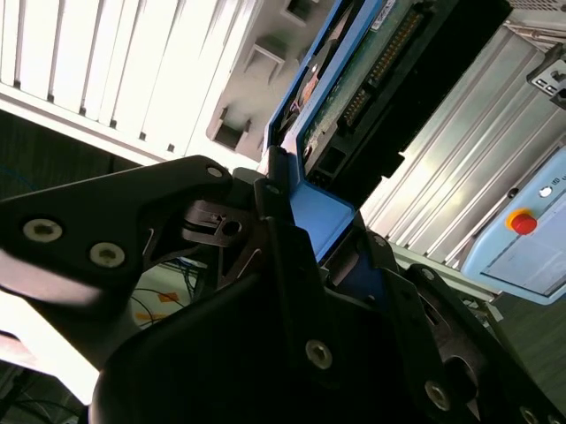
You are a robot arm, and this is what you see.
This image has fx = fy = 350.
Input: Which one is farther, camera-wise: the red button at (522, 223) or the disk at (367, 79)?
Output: the red button
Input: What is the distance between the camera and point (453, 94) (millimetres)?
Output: Its depth is about 443 millimetres.
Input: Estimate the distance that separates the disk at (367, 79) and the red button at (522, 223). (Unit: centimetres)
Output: Roughly 47.3 centimetres.
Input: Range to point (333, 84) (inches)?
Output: It's 5.8 inches away.
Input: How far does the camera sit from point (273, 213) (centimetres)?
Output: Estimated at 10.5 centimetres.
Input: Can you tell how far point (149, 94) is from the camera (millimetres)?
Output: Somewhere near 442 millimetres.
